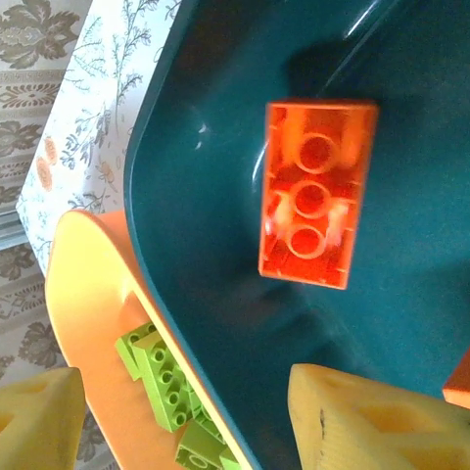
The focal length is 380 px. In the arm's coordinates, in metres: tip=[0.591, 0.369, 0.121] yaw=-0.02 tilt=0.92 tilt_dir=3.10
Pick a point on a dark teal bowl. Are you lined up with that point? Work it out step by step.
Dark teal bowl: pixel (410, 312)
Going straight down, the gripper lands at: (378, 265)
Error right in the image ≈ 0.014 m
Error up in the image ≈ -0.015 m
Image right, in the arm's axes = (cos(yaw), sin(yaw)) = (cos(-0.02), sin(-0.02)) = (1.000, -0.020)
Image up, in the arm's axes = (-sin(yaw), cos(yaw)) = (0.020, 1.000)
Move = error right × image right + error up × image up = 0.014 × (1.000, -0.020) + (-0.015) × (0.020, 1.000) = (0.014, -0.015) m
Target = tip + move = (0.591, 0.369) + (0.014, -0.015) = (0.605, 0.354) m
Distance to move = √(0.014² + (-0.015)²) = 0.021 m
Lined up (within 0.02 m)? 0.021 ≥ 0.02, so no
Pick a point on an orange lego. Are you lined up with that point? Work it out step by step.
Orange lego: pixel (319, 141)
Going straight down, the gripper lands at: (378, 265)
Error right in the image ≈ -0.016 m
Error up in the image ≈ 0.047 m
Image right, in the arm's axes = (cos(yaw), sin(yaw)) = (cos(-0.02), sin(-0.02)) = (1.000, -0.020)
Image up, in the arm's axes = (-sin(yaw), cos(yaw)) = (0.020, 1.000)
Move = error right × image right + error up × image up = -0.016 × (1.000, -0.020) + 0.047 × (0.020, 1.000) = (-0.015, 0.047) m
Target = tip + move = (0.591, 0.369) + (-0.015, 0.047) = (0.576, 0.416) m
Distance to move = √((-0.015)² + 0.047²) = 0.049 m
Lined up (within 0.02 m)? 0.049 ≥ 0.02, so no
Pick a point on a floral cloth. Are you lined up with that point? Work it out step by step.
Floral cloth: pixel (75, 173)
Going straight down, the gripper lands at: (378, 265)
Error right in the image ≈ -0.263 m
Error up in the image ≈ -0.017 m, after correcting for the viewing angle (in raw pixels, the point is above the landing spot)
Image right, in the arm's axes = (cos(yaw), sin(yaw)) = (cos(-0.02), sin(-0.02)) = (1.000, -0.020)
Image up, in the arm's axes = (-sin(yaw), cos(yaw)) = (0.020, 1.000)
Move = error right × image right + error up × image up = -0.263 × (1.000, -0.020) + (-0.017) × (0.020, 1.000) = (-0.263, -0.012) m
Target = tip + move = (0.591, 0.369) + (-0.263, -0.012) = (0.328, 0.357) m
Distance to move = √((-0.263)² + (-0.012)²) = 0.263 m
Lined up (within 0.02 m)? 0.263 ≥ 0.02, so no
